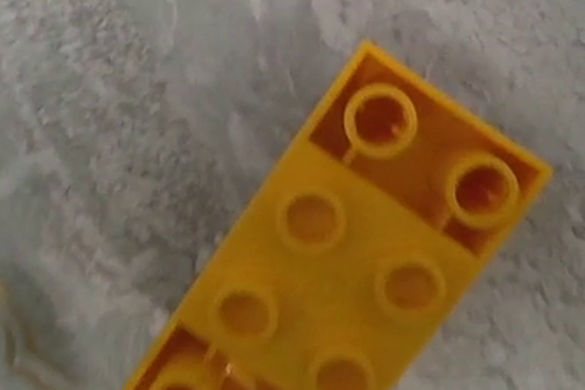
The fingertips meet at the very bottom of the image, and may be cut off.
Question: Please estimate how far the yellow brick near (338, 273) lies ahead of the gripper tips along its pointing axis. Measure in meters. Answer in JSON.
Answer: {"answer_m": 0.008}

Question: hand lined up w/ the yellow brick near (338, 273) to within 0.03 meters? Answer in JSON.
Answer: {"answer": true}

